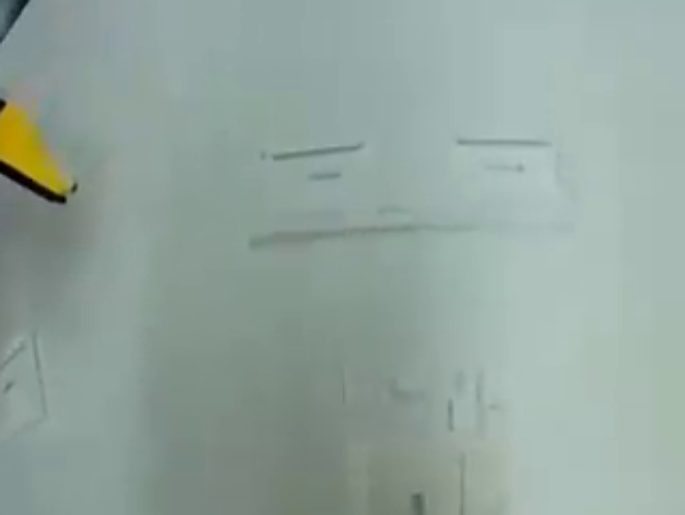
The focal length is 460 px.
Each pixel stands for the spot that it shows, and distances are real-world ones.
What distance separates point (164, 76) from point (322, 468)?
0.184 m

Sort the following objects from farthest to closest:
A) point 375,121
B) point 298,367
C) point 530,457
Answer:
point 375,121
point 298,367
point 530,457

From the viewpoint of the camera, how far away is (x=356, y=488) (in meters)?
0.117

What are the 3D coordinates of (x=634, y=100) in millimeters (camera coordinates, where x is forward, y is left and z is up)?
(143, -106, 68)

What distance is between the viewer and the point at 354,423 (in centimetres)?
12.3

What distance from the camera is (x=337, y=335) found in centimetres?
13.3

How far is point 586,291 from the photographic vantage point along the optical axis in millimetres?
122

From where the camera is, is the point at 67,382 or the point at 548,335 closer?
the point at 548,335

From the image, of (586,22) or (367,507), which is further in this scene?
(586,22)

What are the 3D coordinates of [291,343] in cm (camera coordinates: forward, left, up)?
(13.5, 1.5, -2.6)

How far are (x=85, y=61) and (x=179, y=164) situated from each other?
0.136 meters

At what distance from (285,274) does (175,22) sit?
0.551 feet

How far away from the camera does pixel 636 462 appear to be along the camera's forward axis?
101 millimetres

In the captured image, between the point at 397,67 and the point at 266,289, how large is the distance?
96mm

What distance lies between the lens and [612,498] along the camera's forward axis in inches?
3.90

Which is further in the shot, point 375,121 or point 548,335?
point 375,121

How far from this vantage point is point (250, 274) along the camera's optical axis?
0.480 feet

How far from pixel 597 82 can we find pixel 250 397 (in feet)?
0.550

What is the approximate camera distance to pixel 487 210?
0.137 meters

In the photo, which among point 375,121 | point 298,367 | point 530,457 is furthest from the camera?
point 375,121

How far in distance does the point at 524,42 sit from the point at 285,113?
0.097 metres

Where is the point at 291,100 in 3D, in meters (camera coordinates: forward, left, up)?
(0.169, 0.021, 0.061)

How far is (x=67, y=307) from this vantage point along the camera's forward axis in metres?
0.162
